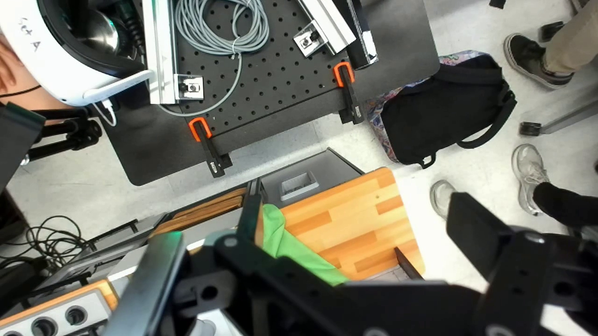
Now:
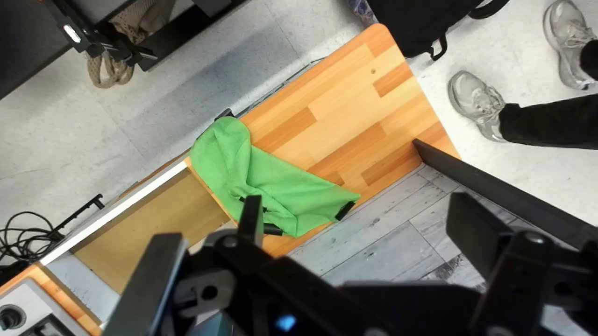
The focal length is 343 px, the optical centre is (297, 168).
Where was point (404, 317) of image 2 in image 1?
on the gripper
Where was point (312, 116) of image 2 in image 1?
[329, 217]
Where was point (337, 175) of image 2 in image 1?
[337, 260]
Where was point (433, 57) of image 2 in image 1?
[423, 165]
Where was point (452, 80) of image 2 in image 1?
[435, 185]
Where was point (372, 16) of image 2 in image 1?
[382, 128]
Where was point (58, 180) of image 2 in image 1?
[97, 196]
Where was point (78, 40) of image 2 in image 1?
[213, 169]
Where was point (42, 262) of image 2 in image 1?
[109, 279]
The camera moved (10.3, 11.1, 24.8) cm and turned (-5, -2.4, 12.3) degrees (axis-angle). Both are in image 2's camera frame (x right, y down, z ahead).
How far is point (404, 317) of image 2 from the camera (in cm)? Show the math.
Match in image 1: it moves with the camera, so can't triangulate
Estimated depth ≈ 8.2 cm
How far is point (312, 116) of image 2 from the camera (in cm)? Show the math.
Match in image 1: (329, 217)
Lens distortion: small
Corrected for the turn = (329, 217) rotated by (5, 2.4, -12.3) degrees = (350, 178)
Parallax in y = 178 − 116 = 62 px
Pixels from centre = 178 − 168 = 10 px
Depth = (focal length × move down − pixels from centre × move ahead) ÷ parallax = (343 × 11.1 − 10 × 24.8) ÷ 62 = (3807.3 − 248) ÷ 62 = 3559.3 ÷ 62 = 57.4 cm
